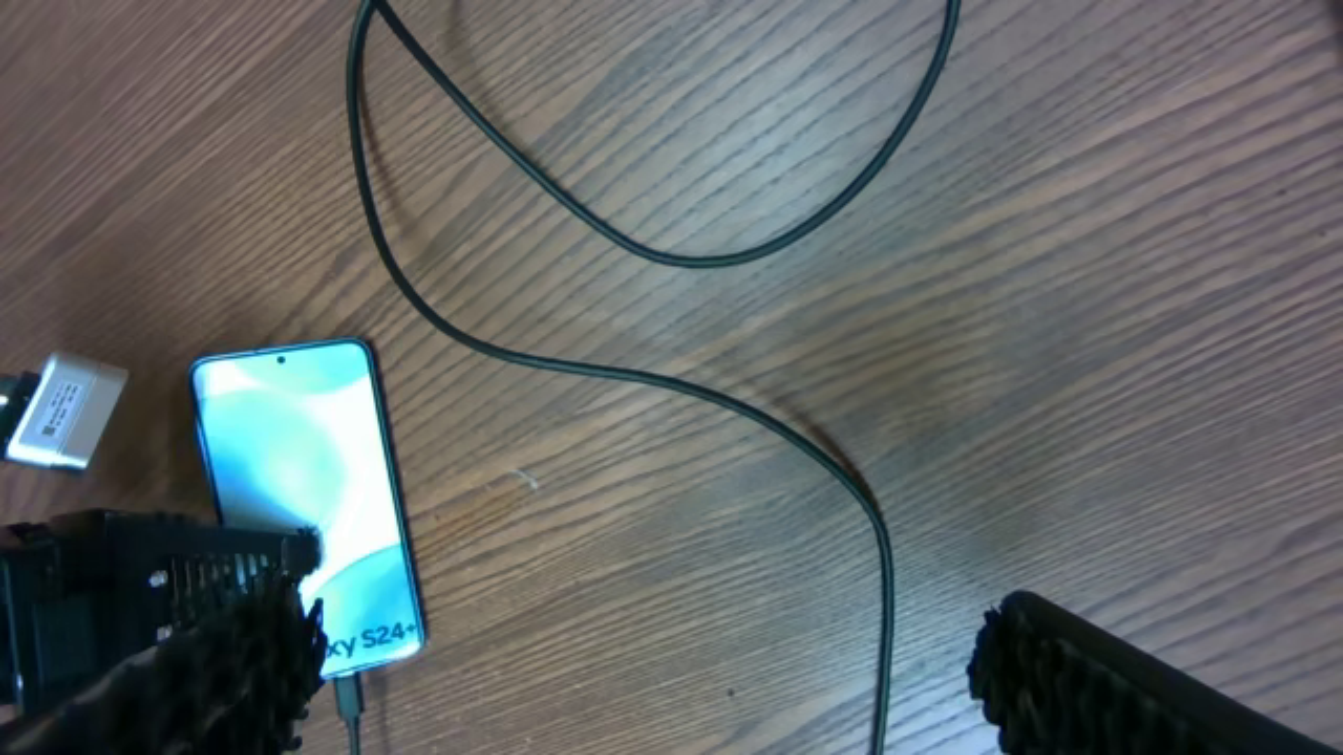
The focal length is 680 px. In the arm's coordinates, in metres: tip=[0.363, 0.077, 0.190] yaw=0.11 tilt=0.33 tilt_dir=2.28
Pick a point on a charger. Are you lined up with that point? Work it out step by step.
Charger: pixel (57, 405)
Going straight down, the gripper lands at: (756, 385)
Error right in the image ≈ -0.253 m
Error up in the image ≈ -0.001 m
Image right, in the arm's axes = (cos(yaw), sin(yaw)) = (cos(0.11), sin(0.11)) = (0.994, 0.110)
Image up, in the arm's axes = (-sin(yaw), cos(yaw)) = (-0.110, 0.994)
Move = error right · image right + error up · image up = -0.253 · (0.994, 0.110) + (-0.001) · (-0.110, 0.994) = (-0.251, -0.029) m
Goal = tip + move = (0.363, 0.077) + (-0.251, -0.029) = (0.112, 0.048) m
Length of the move = √((-0.251)² + (-0.029)²) = 0.253 m
Lined up (within 0.02 m)? 0.253 ≥ 0.02, so no
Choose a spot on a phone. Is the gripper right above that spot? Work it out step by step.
Phone: pixel (290, 418)
Going straight down, the gripper lands at: (756, 385)
Error right in the image ≈ -0.225 m
Error up in the image ≈ -0.023 m
Image right, in the arm's axes = (cos(yaw), sin(yaw)) = (cos(0.11), sin(0.11)) = (0.994, 0.110)
Image up, in the arm's axes = (-sin(yaw), cos(yaw)) = (-0.110, 0.994)
Move = error right · image right + error up · image up = -0.225 · (0.994, 0.110) + (-0.023) · (-0.110, 0.994) = (-0.221, -0.048) m
Goal = tip + move = (0.363, 0.077) + (-0.221, -0.048) = (0.142, 0.029) m
Length of the move = √((-0.221)² + (-0.048)²) = 0.226 m
Lined up (within 0.02 m)? 0.226 ≥ 0.02, so no
